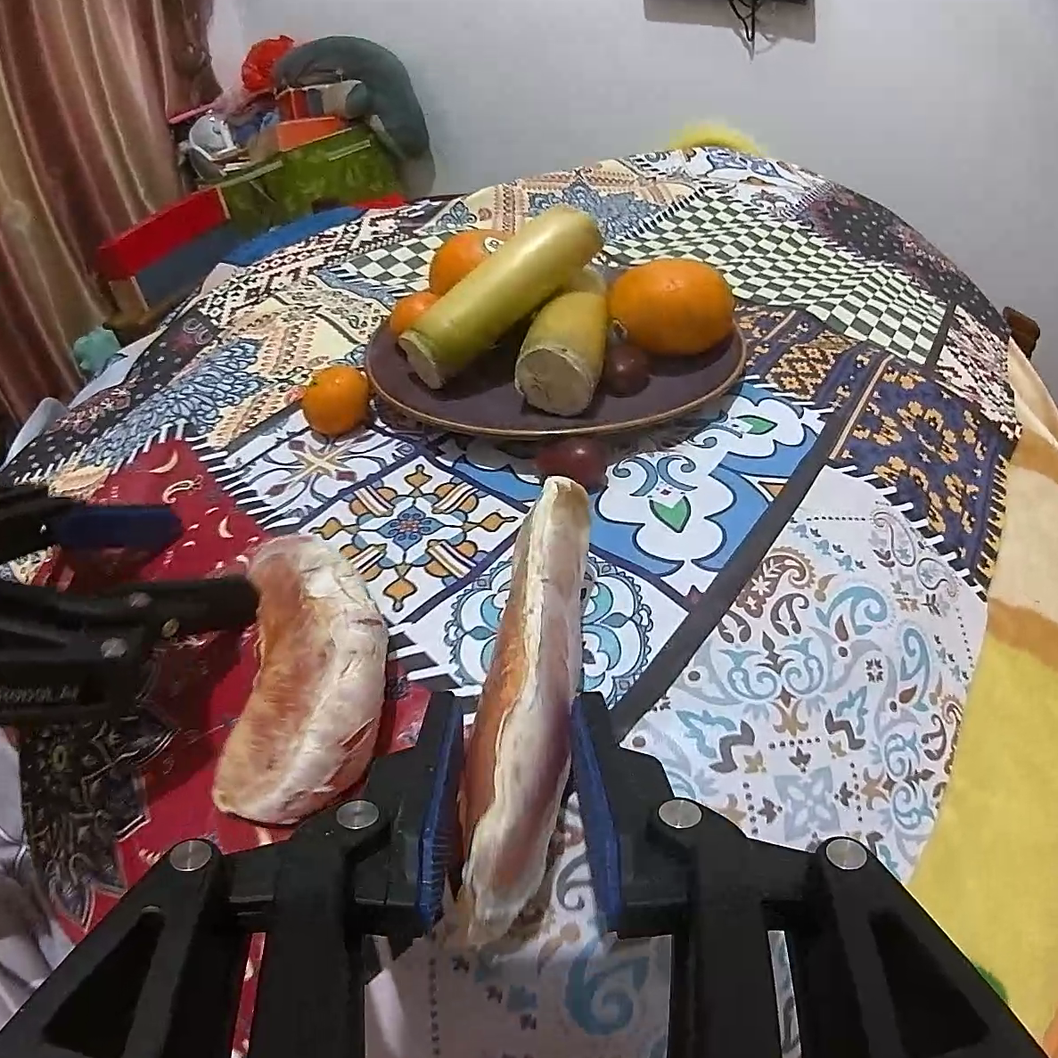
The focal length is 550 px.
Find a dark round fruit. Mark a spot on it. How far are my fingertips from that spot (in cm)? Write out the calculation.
Where the fingertips would meet: pixel (515, 729), depth ≈ 12.9 cm
Dark round fruit: pixel (578, 459), depth ≈ 19.7 cm
Ahead = object depth - fingertip depth = 19.7 - 12.9 = 6.8 cm
Right of the fingertips ≈ 2.4 cm
Down from the fingertips ≈ -7.9 cm
Straight-line distance = √(ahead² + right² + down²) = √(6.8² + 2.4² + (-7.9)²) = 10.7 cm
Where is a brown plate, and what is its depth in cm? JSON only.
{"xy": [479, 403], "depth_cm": 24.3}
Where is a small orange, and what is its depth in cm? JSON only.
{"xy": [672, 306], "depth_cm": 22.4}
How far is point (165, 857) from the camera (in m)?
0.062
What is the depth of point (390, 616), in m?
0.170
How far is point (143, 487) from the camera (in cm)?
21.9
